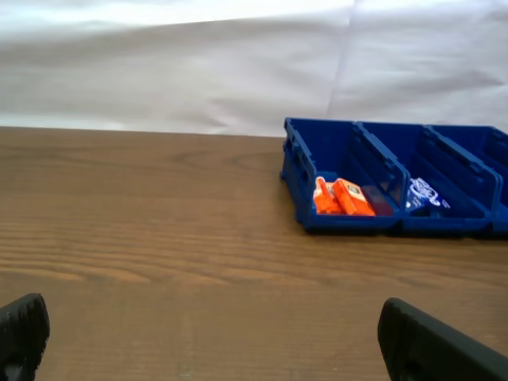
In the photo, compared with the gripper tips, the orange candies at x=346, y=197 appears higher.
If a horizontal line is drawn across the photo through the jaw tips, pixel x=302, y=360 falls below it.
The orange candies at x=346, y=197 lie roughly 33.1 centimeters from the fingertips.
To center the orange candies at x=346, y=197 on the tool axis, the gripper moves 14.0 centimeters right and 10.4 centimeters down.
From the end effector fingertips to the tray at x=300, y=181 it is 31.8 centimeters.
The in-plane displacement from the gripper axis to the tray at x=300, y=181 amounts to 8.8 centimeters right and 9.1 centimeters down.
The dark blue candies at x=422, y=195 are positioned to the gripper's right.
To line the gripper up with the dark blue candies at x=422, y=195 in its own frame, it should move 23.1 centimeters right and 10.6 centimeters down.
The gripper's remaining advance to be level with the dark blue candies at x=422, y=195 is 29.5 centimeters.
